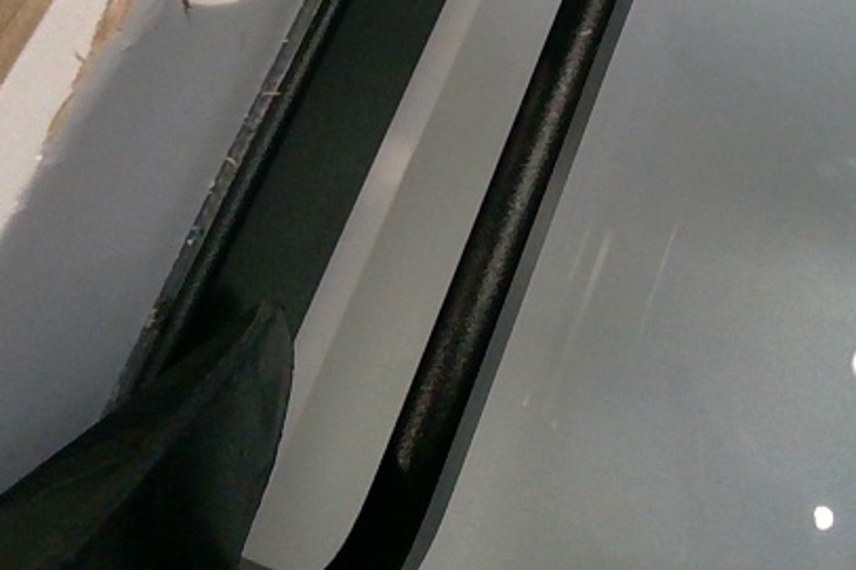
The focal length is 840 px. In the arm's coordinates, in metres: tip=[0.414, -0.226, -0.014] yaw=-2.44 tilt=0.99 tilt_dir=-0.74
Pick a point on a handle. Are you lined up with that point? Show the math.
Handle: pixel (539, 135)
Going straight down, the gripper lands at: (660, 479)
Error right in the image ≈ -0.008 m
Error up in the image ≈ 0.022 m
Image right, in the arm's axes = (cos(yaw), sin(yaw)) = (cos(-2.44), sin(-2.44)) = (-0.764, -0.645)
Image up, in the arm's axes = (-sin(yaw), cos(yaw)) = (0.645, -0.764)
Move = error right × image right + error up × image up = -0.008 × (-0.764, -0.645) + 0.022 × (0.645, -0.764) = (0.020, -0.012) m
Goal = tip + move = (0.414, -0.226) + (0.020, -0.012) = (0.434, -0.238) m
Length of the move = √(0.020² + (-0.012)²) = 0.023 m
Lined up (within 0.02 m)? 0.023 ≥ 0.02, so no
